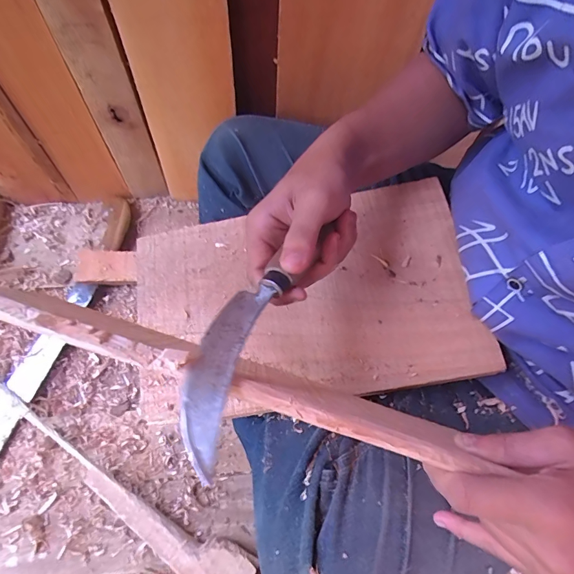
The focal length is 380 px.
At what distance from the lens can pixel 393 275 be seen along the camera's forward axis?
365 millimetres

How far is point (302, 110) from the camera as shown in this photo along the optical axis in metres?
0.493

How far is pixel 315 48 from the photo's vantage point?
42.4 centimetres

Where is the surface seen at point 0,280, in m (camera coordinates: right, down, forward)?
(-0.415, -0.010, 0.551)

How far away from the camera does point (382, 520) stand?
27.1 cm

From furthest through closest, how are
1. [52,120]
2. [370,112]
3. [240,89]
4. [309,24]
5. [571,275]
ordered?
[52,120] → [240,89] → [309,24] → [370,112] → [571,275]

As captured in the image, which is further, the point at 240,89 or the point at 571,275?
the point at 240,89

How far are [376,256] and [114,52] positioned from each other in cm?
36.7

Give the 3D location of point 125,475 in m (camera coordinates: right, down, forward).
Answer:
(-0.199, 0.232, 0.467)

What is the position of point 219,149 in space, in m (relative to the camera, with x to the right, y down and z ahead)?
(-0.076, -0.155, 0.428)

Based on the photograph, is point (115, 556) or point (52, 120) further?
point (52, 120)

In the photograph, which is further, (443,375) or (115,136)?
(115,136)

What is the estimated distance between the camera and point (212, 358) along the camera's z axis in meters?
0.201

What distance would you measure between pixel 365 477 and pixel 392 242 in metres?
0.213

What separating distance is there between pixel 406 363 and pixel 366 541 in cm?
14.0

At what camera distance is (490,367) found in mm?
329

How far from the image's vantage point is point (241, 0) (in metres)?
0.373

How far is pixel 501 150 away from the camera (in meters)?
0.354

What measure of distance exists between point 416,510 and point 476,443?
9.2 cm

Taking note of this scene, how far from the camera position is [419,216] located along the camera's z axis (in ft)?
1.266

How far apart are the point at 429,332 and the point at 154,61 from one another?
0.398 metres

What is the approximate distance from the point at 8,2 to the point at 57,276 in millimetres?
340

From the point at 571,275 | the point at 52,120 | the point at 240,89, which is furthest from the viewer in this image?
the point at 52,120
